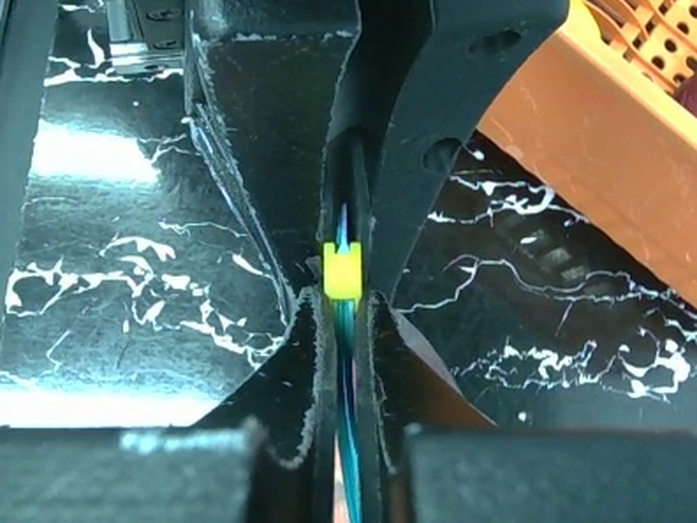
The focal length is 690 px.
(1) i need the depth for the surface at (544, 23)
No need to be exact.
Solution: It's 10 cm away.
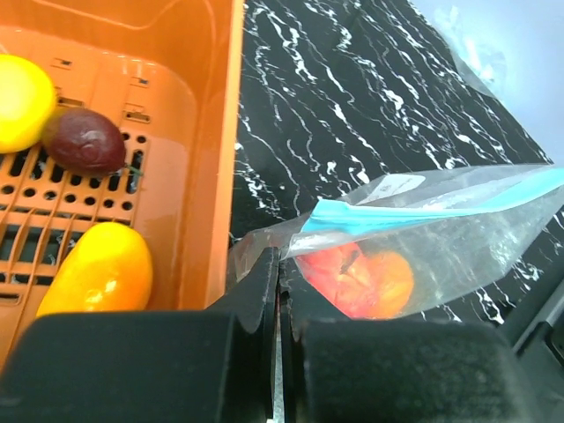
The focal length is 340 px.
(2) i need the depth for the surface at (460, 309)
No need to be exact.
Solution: It's 42 cm away.
